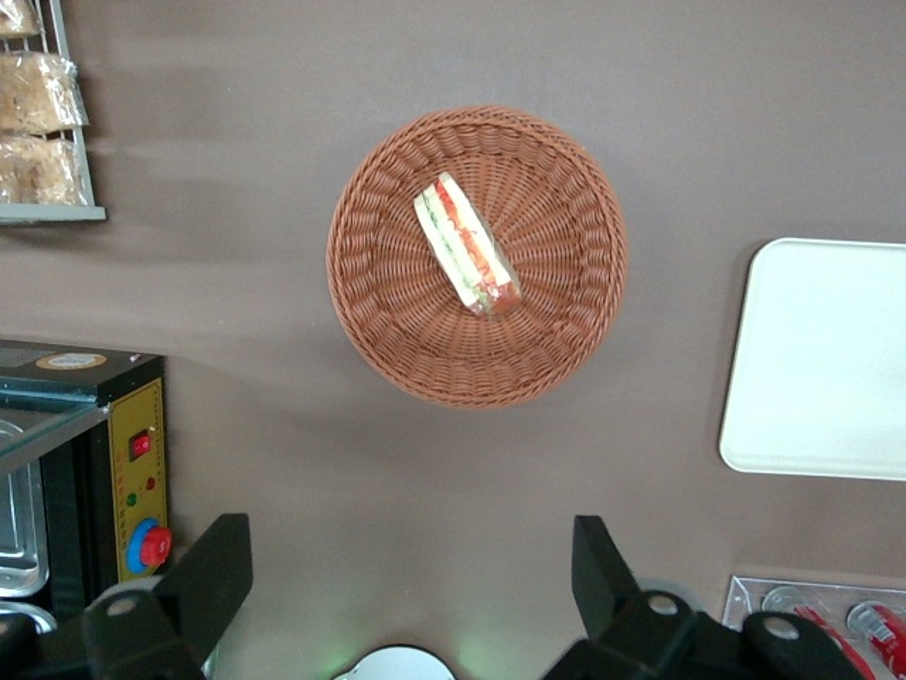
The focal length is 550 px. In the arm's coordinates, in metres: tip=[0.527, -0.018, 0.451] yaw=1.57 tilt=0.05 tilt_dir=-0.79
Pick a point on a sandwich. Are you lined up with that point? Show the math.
Sandwich: at (466, 262)
Spot straight below the gripper: (458, 313)
Error right in the picture ≈ 0.010 m
Error up in the picture ≈ 0.059 m
Picture right, in the arm's axes = (cos(yaw), sin(yaw)) = (cos(1.57), sin(1.57)) = (0.001, 1.000)
Picture up, in the arm's axes = (-sin(yaw), cos(yaw)) = (-1.000, 0.001)
Move = error right · picture right + error up · picture up = 0.010 · (0.001, 1.000) + 0.059 · (-1.000, 0.001) = (-0.059, 0.010) m
Goal = tip + move = (0.527, -0.018) + (-0.059, 0.010) = (0.468, -0.008) m
Length of the move = √((-0.059)² + 0.010²) = 0.060 m
Lined up (within 0.02 m)? 0.060 ≥ 0.02, so no
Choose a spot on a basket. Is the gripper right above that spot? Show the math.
Basket: at (368, 326)
Spot straight below the gripper: (458, 313)
Error right in the picture ≈ -0.092 m
Error up in the picture ≈ -0.009 m
Picture right, in the arm's axes = (cos(yaw), sin(yaw)) = (cos(1.57), sin(1.57)) = (0.001, 1.000)
Picture up, in the arm's axes = (-sin(yaw), cos(yaw)) = (-1.000, 0.001)
Move = error right · picture right + error up · picture up = -0.092 · (0.001, 1.000) + (-0.009) · (-1.000, 0.001) = (0.009, -0.092) m
Goal = tip + move = (0.527, -0.018) + (0.009, -0.092) = (0.536, -0.110) m
Length of the move = √(0.009² + (-0.092)²) = 0.092 m
Lined up (within 0.02 m)? 0.092 ≥ 0.02, so no
